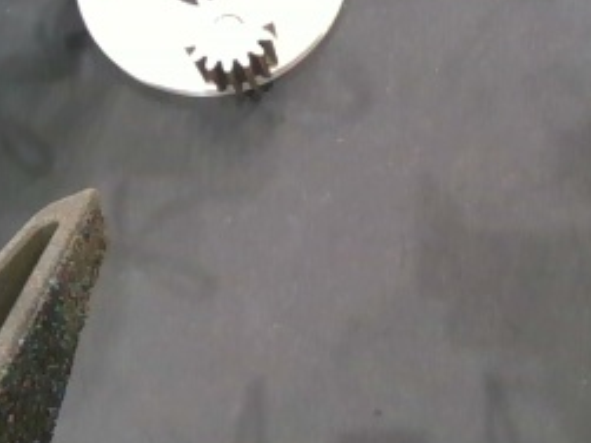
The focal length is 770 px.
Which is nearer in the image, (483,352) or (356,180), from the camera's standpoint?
(483,352)

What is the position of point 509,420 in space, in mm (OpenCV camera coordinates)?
(91, 84, 318)

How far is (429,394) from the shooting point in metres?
0.324

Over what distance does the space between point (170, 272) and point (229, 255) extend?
1.11 inches

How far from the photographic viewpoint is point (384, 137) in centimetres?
35.6

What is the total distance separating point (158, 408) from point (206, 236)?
8.0 cm

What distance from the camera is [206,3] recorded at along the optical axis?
0.364 metres

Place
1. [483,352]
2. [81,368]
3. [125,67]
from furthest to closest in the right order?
[125,67], [81,368], [483,352]

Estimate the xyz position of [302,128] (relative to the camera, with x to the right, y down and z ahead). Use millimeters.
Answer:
(4, -44, 362)

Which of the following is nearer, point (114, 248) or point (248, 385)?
point (248, 385)

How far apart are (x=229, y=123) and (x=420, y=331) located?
0.434 feet

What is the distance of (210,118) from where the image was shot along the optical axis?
1.211ft

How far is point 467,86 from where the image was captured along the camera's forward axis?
35.7 centimetres

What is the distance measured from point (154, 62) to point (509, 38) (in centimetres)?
16.9

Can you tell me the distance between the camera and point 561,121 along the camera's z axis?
34.7cm

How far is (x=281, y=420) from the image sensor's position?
1.082 ft

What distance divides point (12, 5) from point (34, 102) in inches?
2.21

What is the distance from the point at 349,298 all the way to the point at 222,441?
84 millimetres

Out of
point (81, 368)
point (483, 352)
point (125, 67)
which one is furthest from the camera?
point (125, 67)

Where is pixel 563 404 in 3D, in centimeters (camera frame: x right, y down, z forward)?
(11.4, 7.7, 31.7)

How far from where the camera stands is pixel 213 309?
34.6cm

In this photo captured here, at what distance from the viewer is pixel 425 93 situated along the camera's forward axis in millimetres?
359
